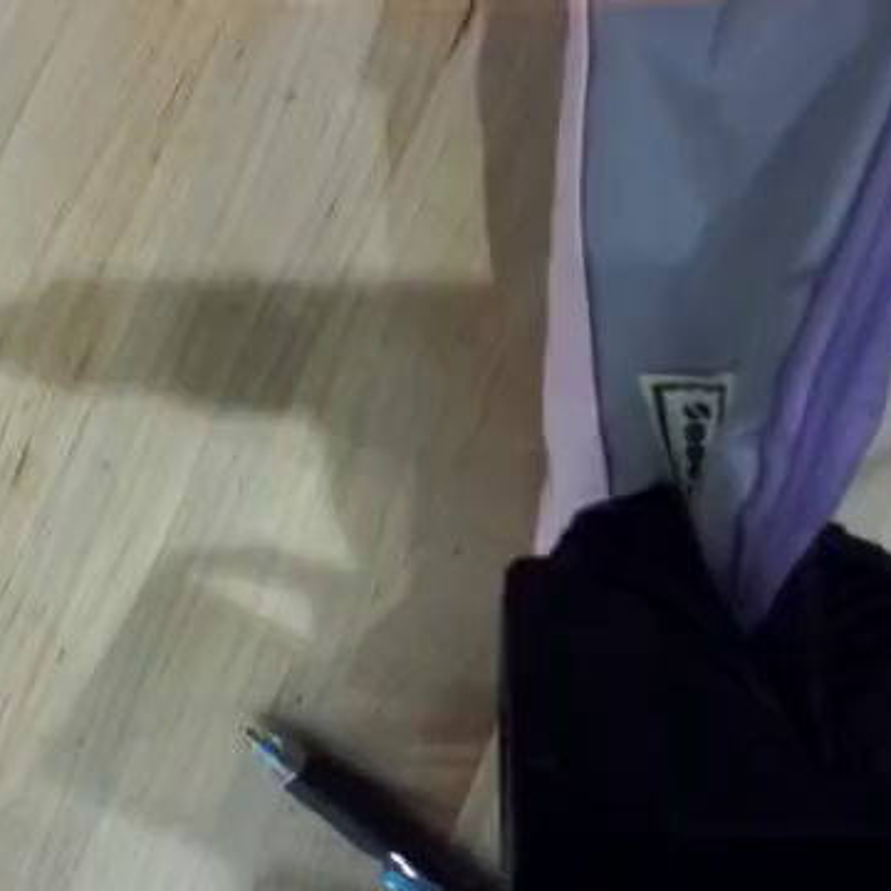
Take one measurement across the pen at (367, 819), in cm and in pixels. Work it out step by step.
True size ≈ 1.8 cm
Edge pixels: (349, 842), (391, 790)
Size in the image = √((391 − 349)² + (842 − 790)²) = 67 px
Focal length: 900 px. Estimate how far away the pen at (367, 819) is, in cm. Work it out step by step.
Distance = focal length × true size / size in the image = 900 × 1.8 / 67 = 24.2 cm
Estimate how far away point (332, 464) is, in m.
0.250
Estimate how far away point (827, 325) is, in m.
0.140
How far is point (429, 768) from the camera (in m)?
0.257
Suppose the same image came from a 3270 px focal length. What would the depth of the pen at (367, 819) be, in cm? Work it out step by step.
Distance = focal length × true size / size in the image = 3270 × 1.8 / 67 = 87.9 cm
